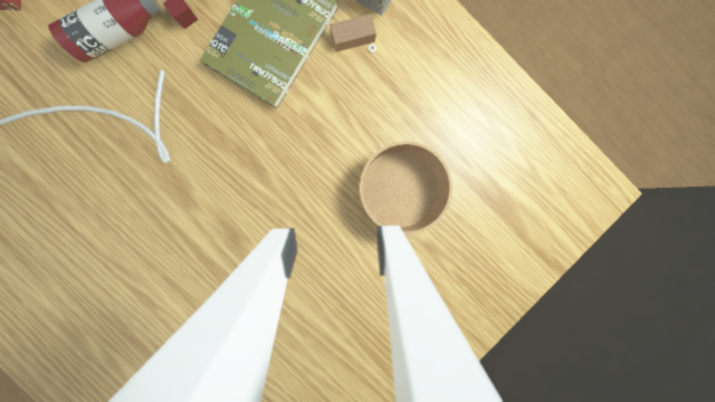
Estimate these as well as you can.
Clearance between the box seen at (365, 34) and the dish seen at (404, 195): 6 inches
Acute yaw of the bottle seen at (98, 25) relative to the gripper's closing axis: 27°
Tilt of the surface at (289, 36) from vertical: 90°
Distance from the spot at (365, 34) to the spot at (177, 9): 10 inches
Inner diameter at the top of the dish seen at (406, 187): 4 inches
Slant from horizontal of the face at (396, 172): 0°
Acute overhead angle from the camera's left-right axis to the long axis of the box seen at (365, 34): 15°
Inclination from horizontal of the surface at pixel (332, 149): 0°
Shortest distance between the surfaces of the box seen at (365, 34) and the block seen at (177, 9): 7 inches
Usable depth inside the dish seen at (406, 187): 2 inches
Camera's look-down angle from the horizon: 88°
